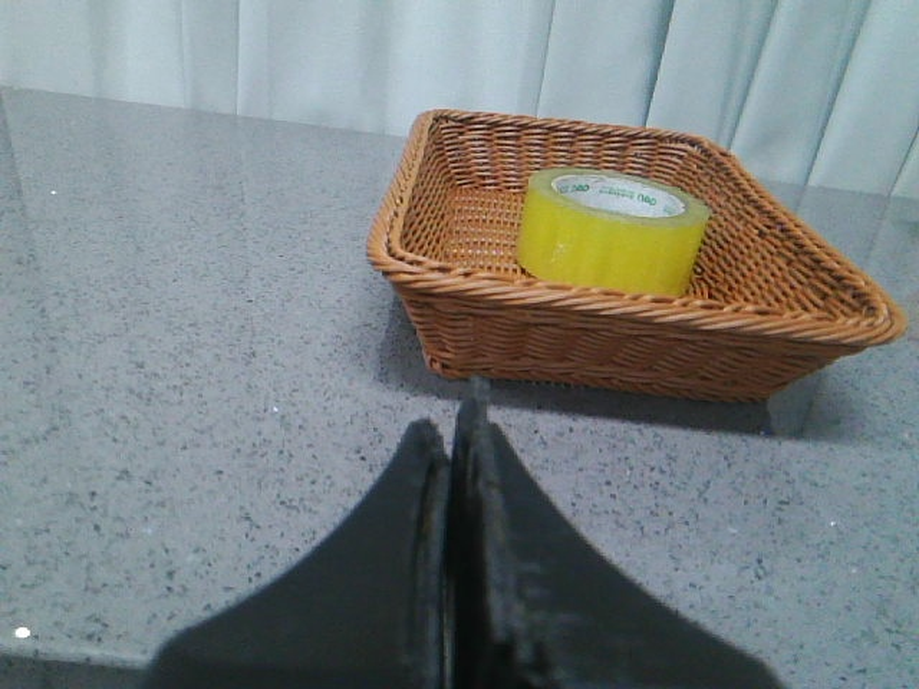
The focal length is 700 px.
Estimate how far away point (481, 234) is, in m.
0.500
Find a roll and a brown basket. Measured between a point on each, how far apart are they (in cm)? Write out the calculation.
Roll: at (598, 228), depth ≈ 39.0 cm
Brown basket: at (642, 343), depth ≈ 31.2 cm
Offset across the image ≈ 6.0 cm
Depth offset = 39.0 - 31.2 = 7.8 cm
Distance = sqrt(offset across the image^2 + depth offset^2) = sqrt(6.0^2 + 7.8^2) = 9.8 cm
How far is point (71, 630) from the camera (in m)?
0.204
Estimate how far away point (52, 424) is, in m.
0.285
